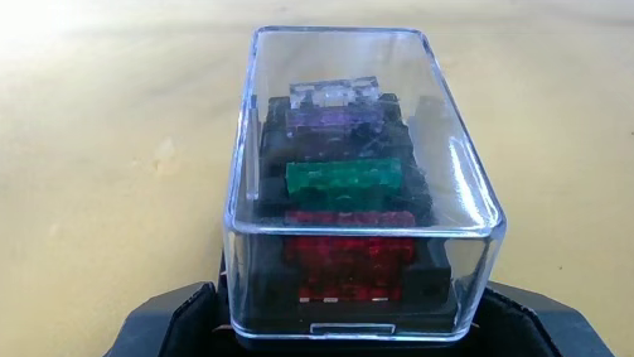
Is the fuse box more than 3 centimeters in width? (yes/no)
yes

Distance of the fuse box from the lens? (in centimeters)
~7.9 centimeters

